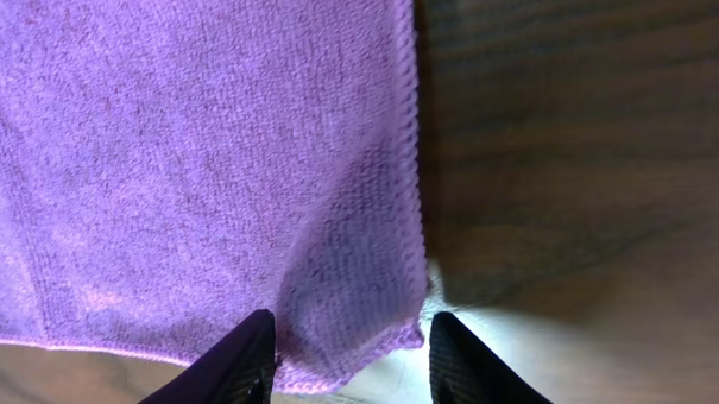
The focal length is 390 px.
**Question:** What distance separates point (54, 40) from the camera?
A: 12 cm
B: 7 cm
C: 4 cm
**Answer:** A

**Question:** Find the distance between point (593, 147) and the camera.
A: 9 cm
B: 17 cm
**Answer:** A

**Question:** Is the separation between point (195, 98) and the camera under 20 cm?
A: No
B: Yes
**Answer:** B

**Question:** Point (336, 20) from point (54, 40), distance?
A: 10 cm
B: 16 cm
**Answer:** A

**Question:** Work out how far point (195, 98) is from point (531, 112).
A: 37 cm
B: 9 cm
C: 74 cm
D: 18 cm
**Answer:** B

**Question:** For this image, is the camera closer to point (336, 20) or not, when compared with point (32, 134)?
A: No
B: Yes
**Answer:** B

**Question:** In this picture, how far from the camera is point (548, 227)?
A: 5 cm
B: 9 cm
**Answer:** B

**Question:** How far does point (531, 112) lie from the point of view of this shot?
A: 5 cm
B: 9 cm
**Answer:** B

